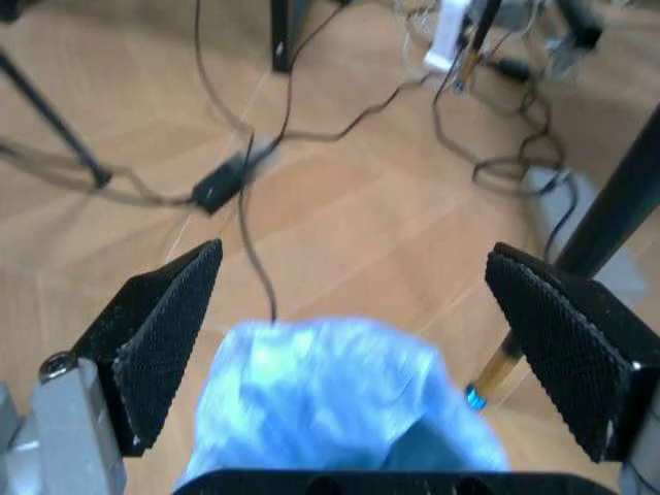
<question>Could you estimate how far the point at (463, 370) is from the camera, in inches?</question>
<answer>21.8</answer>
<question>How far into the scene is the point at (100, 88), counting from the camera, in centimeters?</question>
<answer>89.4</answer>
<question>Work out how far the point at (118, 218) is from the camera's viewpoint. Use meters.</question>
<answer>0.667</answer>
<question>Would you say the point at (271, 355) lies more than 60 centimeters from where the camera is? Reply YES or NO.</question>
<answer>NO</answer>
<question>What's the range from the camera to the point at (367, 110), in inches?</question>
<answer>36.4</answer>
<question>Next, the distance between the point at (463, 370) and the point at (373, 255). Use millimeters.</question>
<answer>225</answer>
